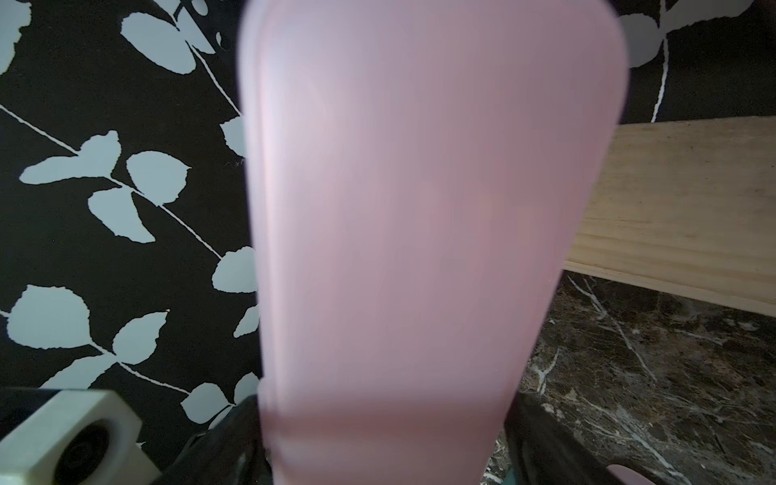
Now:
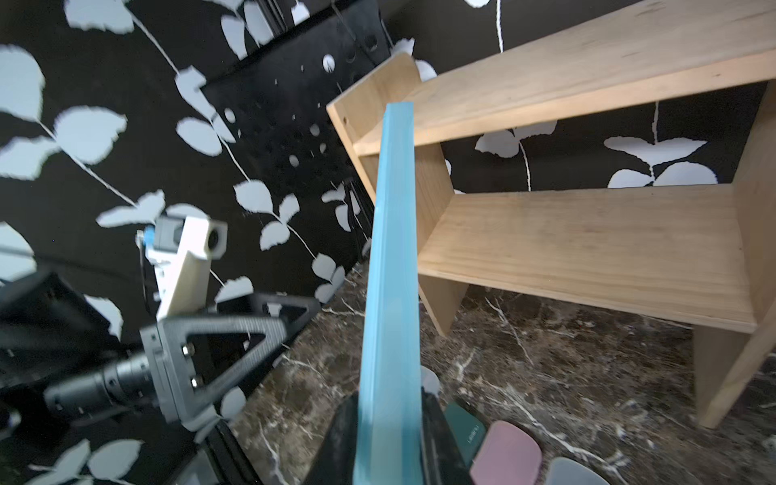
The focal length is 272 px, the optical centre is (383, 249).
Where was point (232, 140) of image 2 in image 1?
[208, 51]
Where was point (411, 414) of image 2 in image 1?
moved
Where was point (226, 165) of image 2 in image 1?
[204, 92]
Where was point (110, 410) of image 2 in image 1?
moved
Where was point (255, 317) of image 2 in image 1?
moved
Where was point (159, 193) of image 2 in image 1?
[109, 134]
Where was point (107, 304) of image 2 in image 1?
[63, 294]
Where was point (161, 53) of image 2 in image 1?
out of view
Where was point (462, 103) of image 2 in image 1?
out of view
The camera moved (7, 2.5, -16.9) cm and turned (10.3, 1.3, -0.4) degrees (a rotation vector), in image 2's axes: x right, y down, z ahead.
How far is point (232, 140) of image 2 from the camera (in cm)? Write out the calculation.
In image 1: (208, 51)
Lens distortion: small, but non-square pixels can throw off triangulation
Depth ≈ 65.4 cm
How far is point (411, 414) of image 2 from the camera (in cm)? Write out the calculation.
In image 1: it moved, so can't triangulate
Depth ≈ 8.1 cm
